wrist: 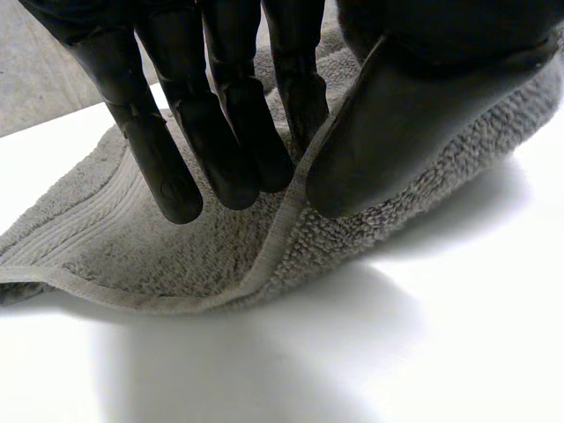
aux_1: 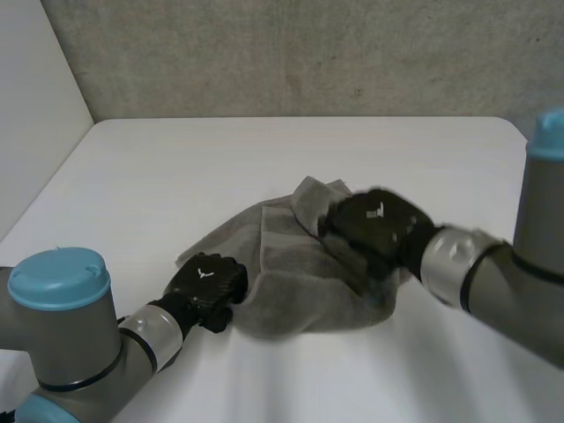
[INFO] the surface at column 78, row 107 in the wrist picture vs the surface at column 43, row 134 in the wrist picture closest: The surface at column 43, row 134 in the wrist picture
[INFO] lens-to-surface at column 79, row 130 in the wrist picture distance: 500 mm
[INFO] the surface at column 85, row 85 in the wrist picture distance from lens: 621 mm
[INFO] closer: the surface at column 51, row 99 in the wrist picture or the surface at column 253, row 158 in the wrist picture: The surface at column 253, row 158 in the wrist picture
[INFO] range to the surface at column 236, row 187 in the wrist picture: 124 mm
